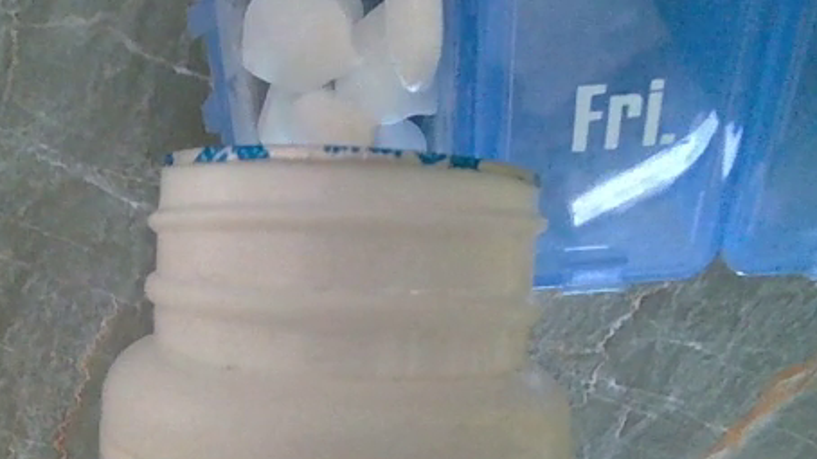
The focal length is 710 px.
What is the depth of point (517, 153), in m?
0.077
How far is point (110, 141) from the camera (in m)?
0.101
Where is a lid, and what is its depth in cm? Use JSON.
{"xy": [814, 182], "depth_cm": 7.6}
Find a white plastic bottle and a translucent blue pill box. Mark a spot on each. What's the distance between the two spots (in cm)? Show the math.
White plastic bottle: pixel (335, 434), depth: about 5.5 cm
Translucent blue pill box: pixel (679, 60), depth: about 7.0 cm
Offset in the image plane: about 4.9 cm
Depth offset = 7.0 - 5.5 = 1.5 cm
Distance = sqrt(offset in the image plane^2 + depth offset^2) = sqrt(4.9^2 + 1.5^2) = 5.1 cm
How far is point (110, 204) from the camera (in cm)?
10.7
